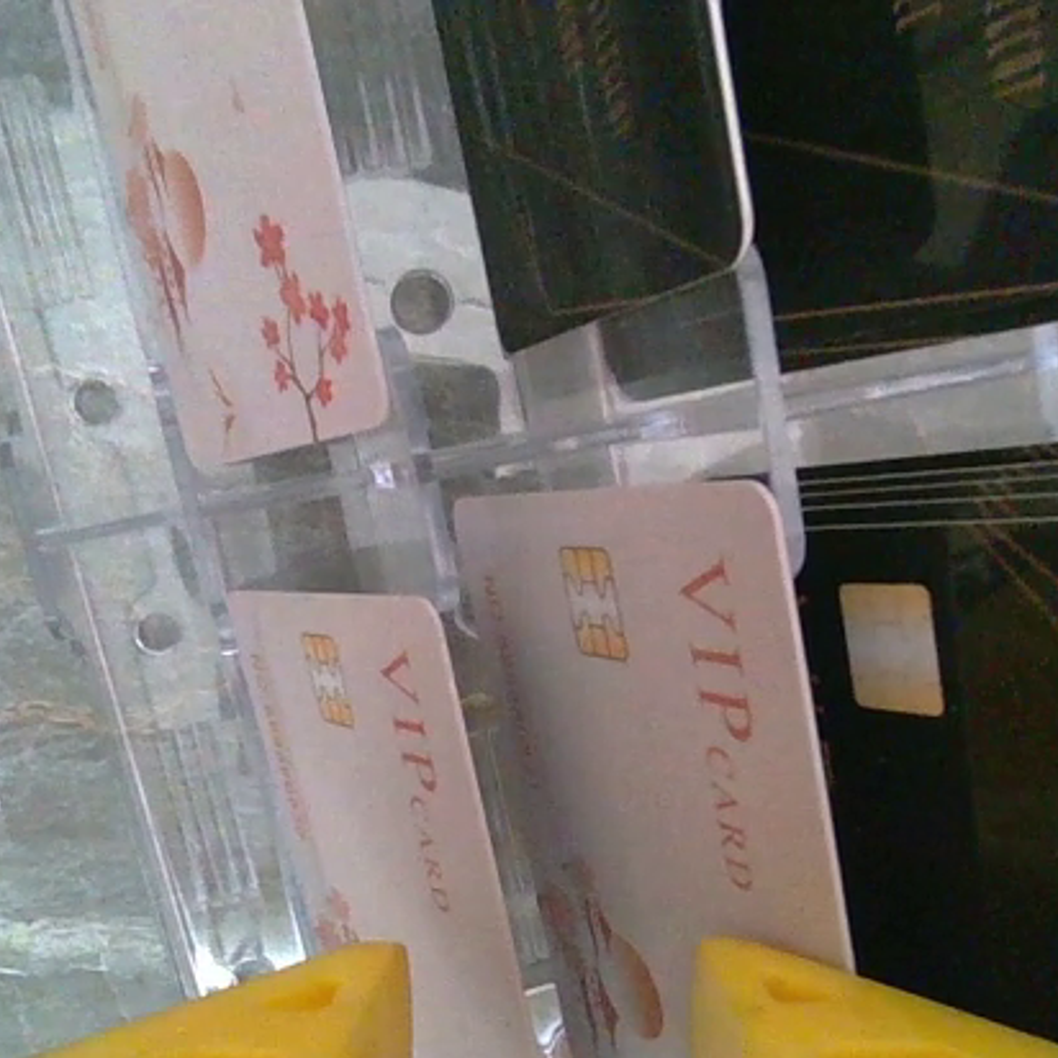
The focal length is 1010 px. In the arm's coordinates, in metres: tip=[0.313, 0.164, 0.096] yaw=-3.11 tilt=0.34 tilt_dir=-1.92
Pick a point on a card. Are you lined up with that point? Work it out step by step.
Card: pixel (635, 622)
Going straight down, the gripper lands at: (537, 936)
Error right in the image ≈ 0.007 m
Error up in the image ≈ 0.034 m
Image right, in the arm's axes = (cos(yaw), sin(yaw)) = (cos(-3.11), sin(-3.11)) = (-1.000, -0.032)
Image up, in the arm's axes = (-sin(yaw), cos(yaw)) = (0.032, -1.000)
Move = error right × image right + error up × image up = 0.007 × (-1.000, -0.032) + 0.034 × (0.032, -1.000) = (-0.006, -0.034) m
Goal = tip + move = (0.313, 0.164) + (-0.006, -0.034) = (0.307, 0.130) m
Length of the move = √((-0.006)² + (-0.034)²) = 0.035 m
Lined up (within 0.02 m)? 0.035 ≥ 0.02, so no
